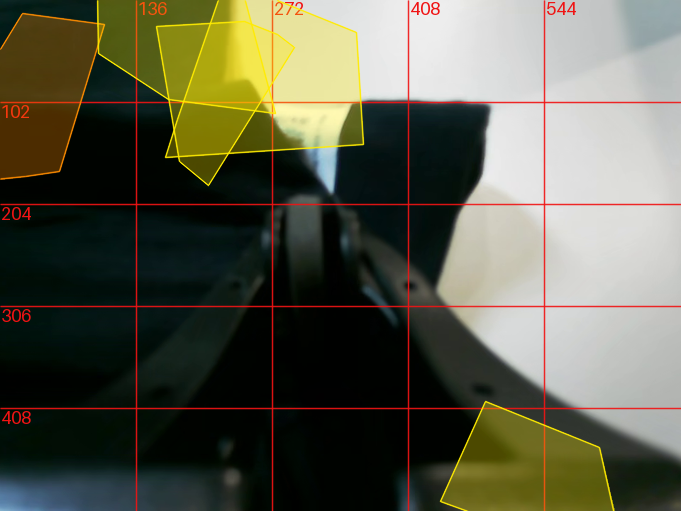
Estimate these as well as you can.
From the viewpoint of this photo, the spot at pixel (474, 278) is 13.8 centimetres away.
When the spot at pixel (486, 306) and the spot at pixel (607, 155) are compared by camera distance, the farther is the spot at pixel (607, 155).
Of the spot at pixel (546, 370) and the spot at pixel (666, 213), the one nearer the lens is the spot at pixel (546, 370).
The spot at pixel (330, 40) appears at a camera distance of 17.2 centimetres.
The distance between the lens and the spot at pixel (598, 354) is 13.2 centimetres.
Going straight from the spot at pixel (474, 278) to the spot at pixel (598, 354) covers 4.6 centimetres.
